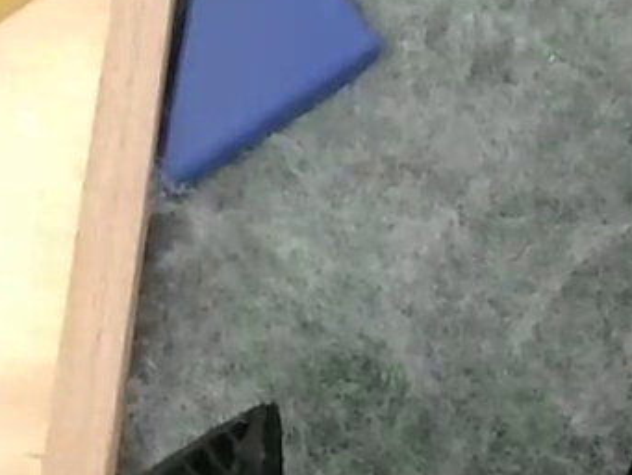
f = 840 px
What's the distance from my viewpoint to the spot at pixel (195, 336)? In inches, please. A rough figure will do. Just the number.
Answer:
6
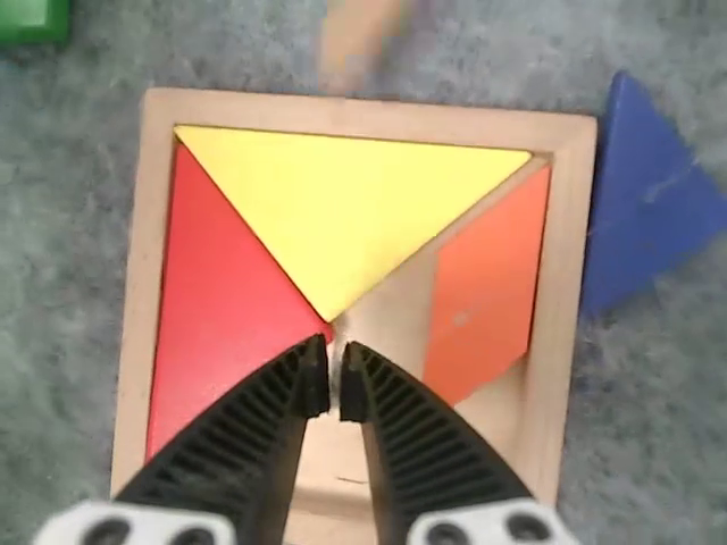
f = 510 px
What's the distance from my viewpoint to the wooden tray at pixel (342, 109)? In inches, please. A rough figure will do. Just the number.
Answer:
6
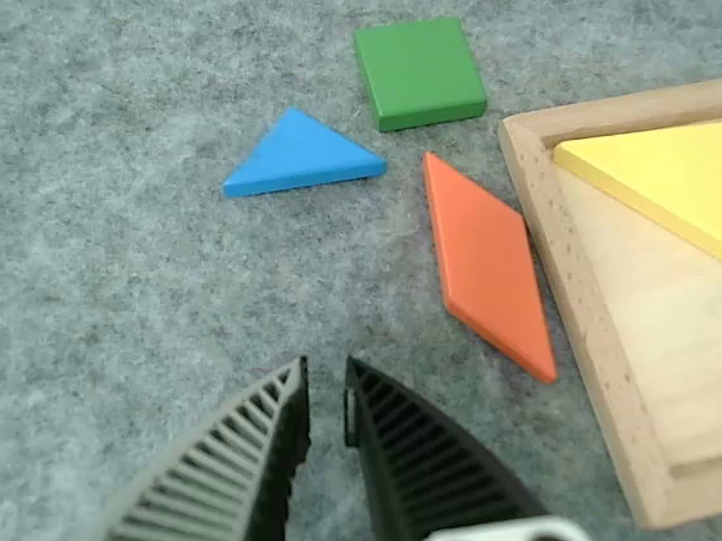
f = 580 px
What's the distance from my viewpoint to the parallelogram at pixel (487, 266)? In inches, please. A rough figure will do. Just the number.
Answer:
6
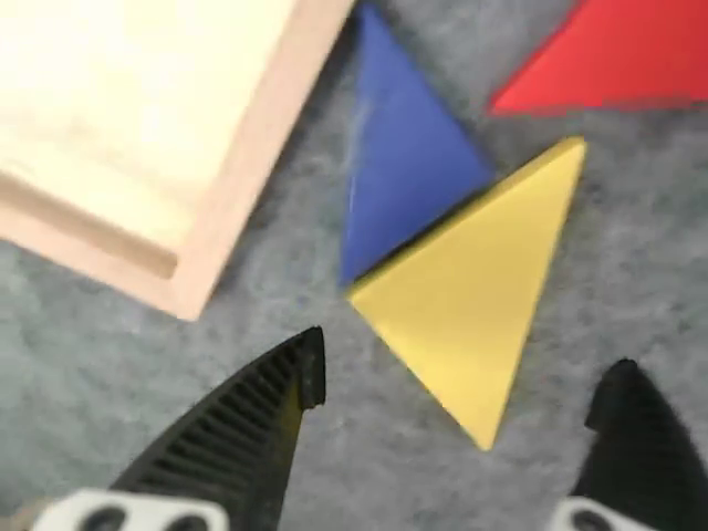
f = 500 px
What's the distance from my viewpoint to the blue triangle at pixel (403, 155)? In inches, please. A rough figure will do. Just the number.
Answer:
5
